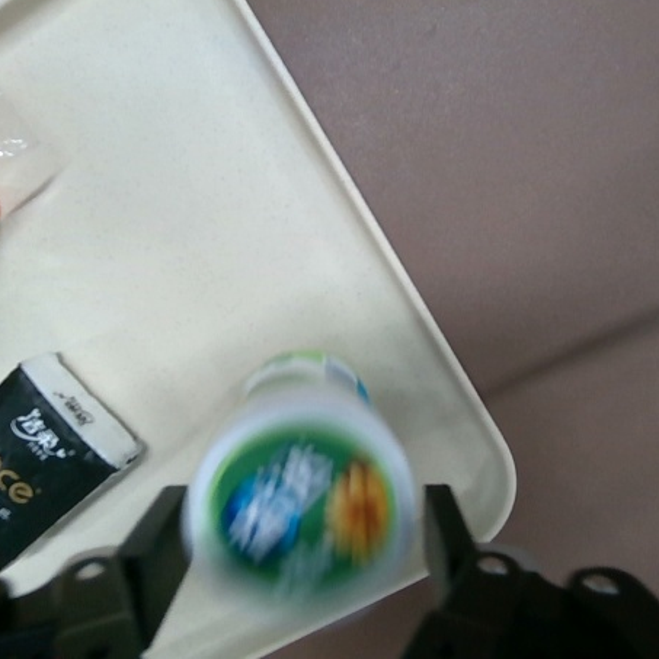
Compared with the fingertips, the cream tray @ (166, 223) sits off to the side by 6 cm to the left.
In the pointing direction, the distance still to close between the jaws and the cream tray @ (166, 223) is 7 cm.
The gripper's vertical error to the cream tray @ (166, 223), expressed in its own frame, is 8 cm up.
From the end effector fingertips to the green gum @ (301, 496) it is 3 cm.
